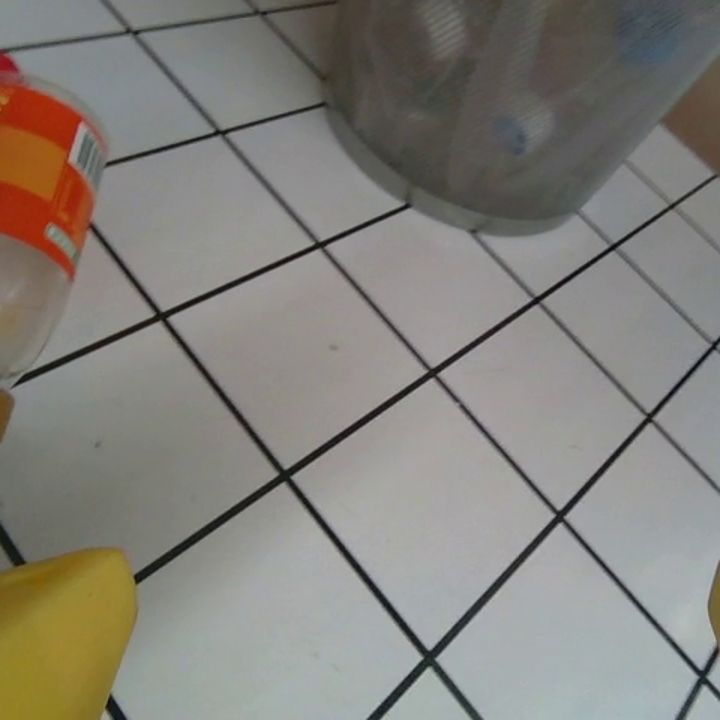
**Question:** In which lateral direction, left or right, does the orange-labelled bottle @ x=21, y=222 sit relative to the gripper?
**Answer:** left

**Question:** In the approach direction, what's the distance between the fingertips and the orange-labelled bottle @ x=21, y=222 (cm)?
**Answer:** about 15.9 cm

